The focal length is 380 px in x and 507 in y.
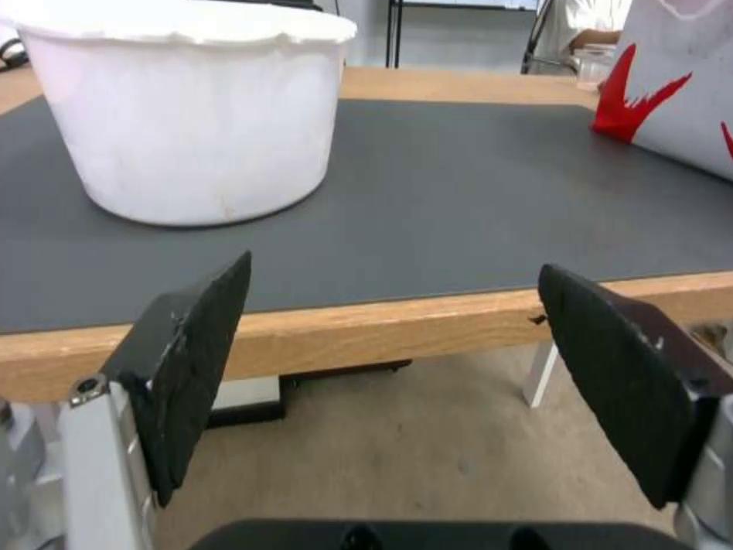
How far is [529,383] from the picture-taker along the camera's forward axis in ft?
4.094

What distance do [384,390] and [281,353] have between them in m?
1.086

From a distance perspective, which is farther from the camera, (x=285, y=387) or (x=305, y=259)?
(x=285, y=387)

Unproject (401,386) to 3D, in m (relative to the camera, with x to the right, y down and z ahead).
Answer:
(0.119, 0.282, 1.271)

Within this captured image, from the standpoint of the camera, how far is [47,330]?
0.187 meters

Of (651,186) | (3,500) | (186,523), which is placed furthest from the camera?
(186,523)

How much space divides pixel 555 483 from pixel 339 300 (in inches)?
43.37

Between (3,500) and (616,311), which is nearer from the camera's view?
(3,500)

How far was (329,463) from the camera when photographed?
104.8cm

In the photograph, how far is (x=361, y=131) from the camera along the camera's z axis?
44.5 cm

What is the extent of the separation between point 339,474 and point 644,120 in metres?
0.897

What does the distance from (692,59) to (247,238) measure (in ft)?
1.549

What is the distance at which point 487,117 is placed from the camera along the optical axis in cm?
53.2

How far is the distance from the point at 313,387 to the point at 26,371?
1088 mm

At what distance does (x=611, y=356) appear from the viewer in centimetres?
9.4

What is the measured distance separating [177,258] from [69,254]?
66 millimetres

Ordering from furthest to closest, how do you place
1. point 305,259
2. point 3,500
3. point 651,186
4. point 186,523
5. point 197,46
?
1. point 186,523
2. point 651,186
3. point 305,259
4. point 197,46
5. point 3,500

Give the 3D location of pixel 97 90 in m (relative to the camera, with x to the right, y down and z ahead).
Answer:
(-0.157, -0.081, 0.216)

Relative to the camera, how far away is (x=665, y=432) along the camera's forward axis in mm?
78

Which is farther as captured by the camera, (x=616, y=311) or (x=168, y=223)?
(x=168, y=223)

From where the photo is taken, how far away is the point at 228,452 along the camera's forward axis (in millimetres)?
1055

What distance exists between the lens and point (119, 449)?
6.6 cm

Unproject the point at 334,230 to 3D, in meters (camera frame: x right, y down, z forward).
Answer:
(-0.023, -0.025, 0.275)
